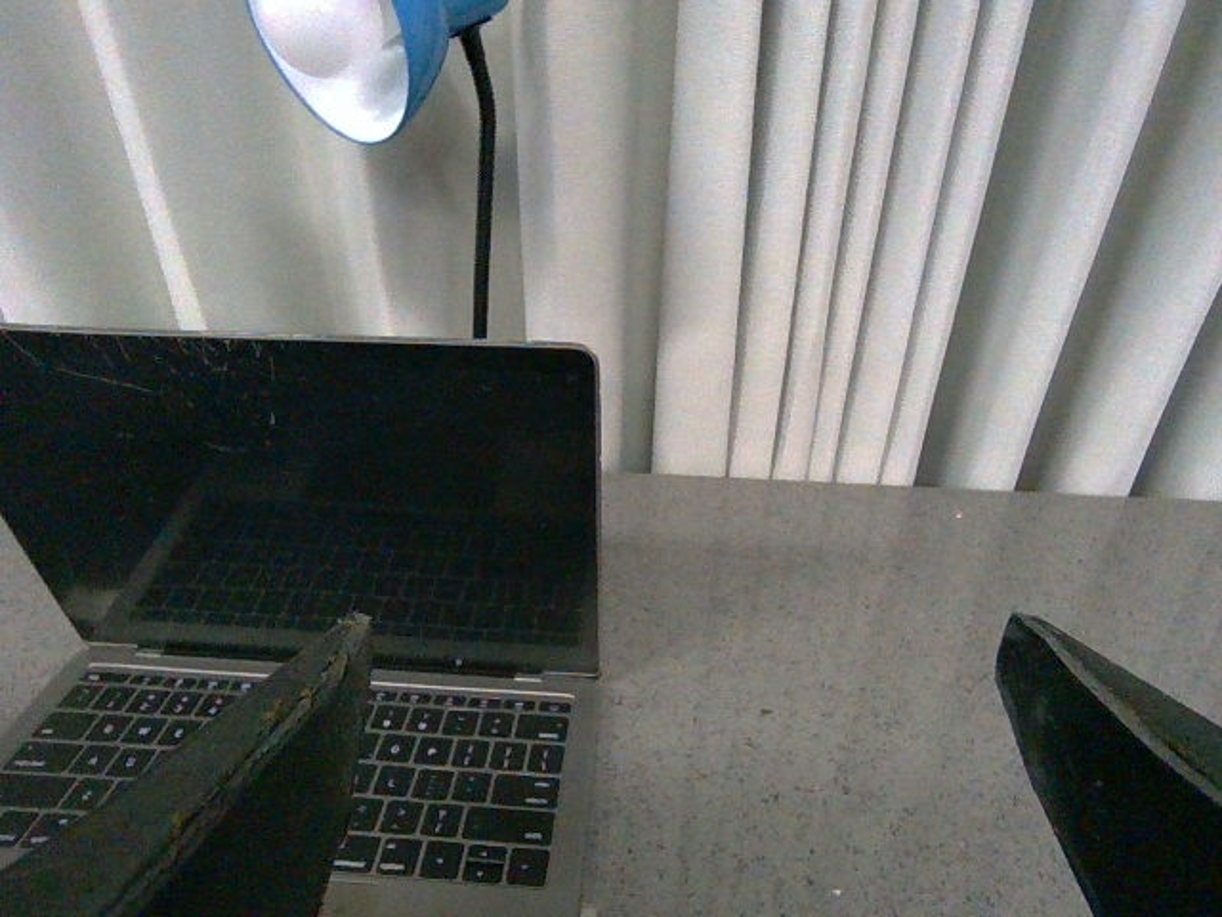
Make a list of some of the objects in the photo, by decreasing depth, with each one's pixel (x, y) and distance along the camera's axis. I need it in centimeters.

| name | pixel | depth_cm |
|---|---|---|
| white curtain | [961, 243] | 50.6 |
| blue lamp | [363, 67] | 36.0 |
| silver laptop | [560, 526] | 35.4 |

